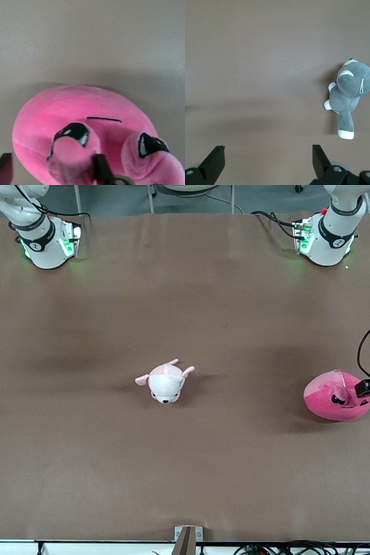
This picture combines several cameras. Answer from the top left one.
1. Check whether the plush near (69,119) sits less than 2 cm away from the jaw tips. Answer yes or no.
No.
